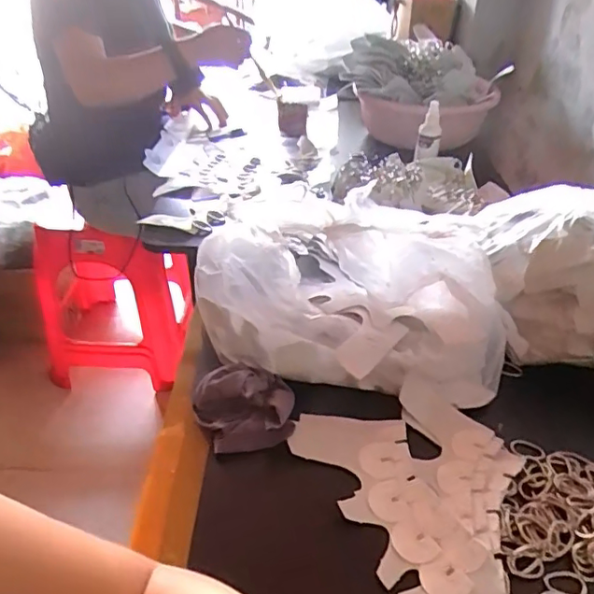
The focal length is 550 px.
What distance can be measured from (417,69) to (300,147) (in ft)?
0.931

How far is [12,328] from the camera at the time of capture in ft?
5.079

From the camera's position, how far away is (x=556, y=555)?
41.5 centimetres

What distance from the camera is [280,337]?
536 millimetres

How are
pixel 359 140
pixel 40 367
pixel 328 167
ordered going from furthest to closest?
pixel 40 367 > pixel 359 140 > pixel 328 167

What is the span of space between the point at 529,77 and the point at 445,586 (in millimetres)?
1135

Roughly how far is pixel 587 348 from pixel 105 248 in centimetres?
105.8

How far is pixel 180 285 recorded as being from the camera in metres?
1.786

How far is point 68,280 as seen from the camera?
4.442ft

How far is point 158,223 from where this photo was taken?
2.743 feet

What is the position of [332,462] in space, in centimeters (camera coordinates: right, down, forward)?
(3.1, 14.5, 47.9)

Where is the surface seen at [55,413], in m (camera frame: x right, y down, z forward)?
(-0.680, 0.327, 1.546)

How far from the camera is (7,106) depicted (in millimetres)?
1847

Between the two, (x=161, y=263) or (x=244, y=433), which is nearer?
(x=244, y=433)

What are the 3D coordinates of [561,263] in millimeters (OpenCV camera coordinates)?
(259, -32, 538)

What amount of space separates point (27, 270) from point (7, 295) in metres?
0.109

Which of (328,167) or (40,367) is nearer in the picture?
(328,167)

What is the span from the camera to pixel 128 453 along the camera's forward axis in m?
1.532

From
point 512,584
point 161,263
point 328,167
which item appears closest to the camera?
point 512,584

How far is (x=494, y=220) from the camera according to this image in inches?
24.73

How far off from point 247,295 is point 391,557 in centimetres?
27.2

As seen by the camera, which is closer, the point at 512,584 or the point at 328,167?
the point at 512,584

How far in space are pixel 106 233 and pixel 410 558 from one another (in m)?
1.054
